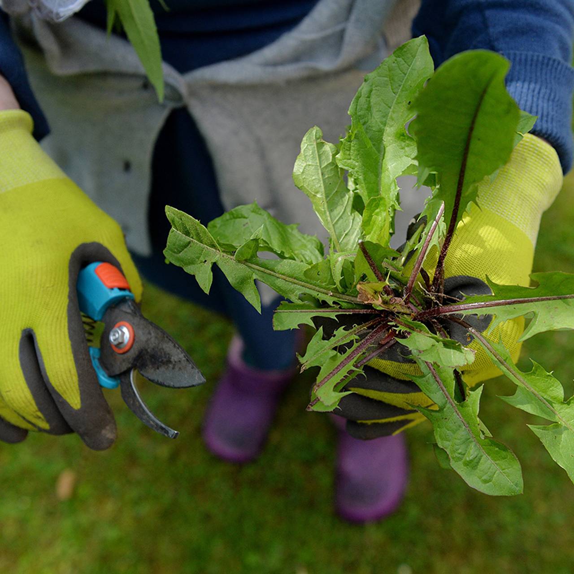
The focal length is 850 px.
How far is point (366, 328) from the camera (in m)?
0.49
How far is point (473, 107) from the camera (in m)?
0.41
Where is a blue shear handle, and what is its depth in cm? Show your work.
Pixel: (96, 310)
Endpoints: (93, 263), (106, 387)
Size in pixels = √((106 − 93)² + (387 − 263)²) = 125 px
Real size ≈ 7.9 cm
Distance = focal length × real size ÷ size in pixels = 850 × 7.9 ÷ 125 = 53.7 cm
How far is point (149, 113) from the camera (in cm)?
64.9
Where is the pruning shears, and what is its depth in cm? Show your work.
Pixel: (129, 342)
Endpoints: (83, 268), (176, 436)
Size in pixels = √((176 − 83)² + (436 − 268)²) = 192 px
Real size ≈ 11.8 cm
Distance = focal length × real size ÷ size in pixels = 850 × 11.8 ÷ 192 = 52.2 cm
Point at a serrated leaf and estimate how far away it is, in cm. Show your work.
Pixel: (385, 134)
Endpoints: (364, 237), (402, 45)
Size in pixels = √((402 − 364)² + (237 − 45)²) = 196 px
Real size ≈ 11.4 cm
Distance = focal length × real size ÷ size in pixels = 850 × 11.4 ÷ 196 = 49.4 cm
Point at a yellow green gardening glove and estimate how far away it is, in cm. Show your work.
Pixel: (467, 263)
Endpoints: (371, 437), (552, 148)
Size in pixels = √((552 − 371)² + (437 − 148)²) = 341 px
Real size ≈ 20.7 cm
Distance = focal length × real size ÷ size in pixels = 850 × 20.7 ÷ 341 = 51.6 cm
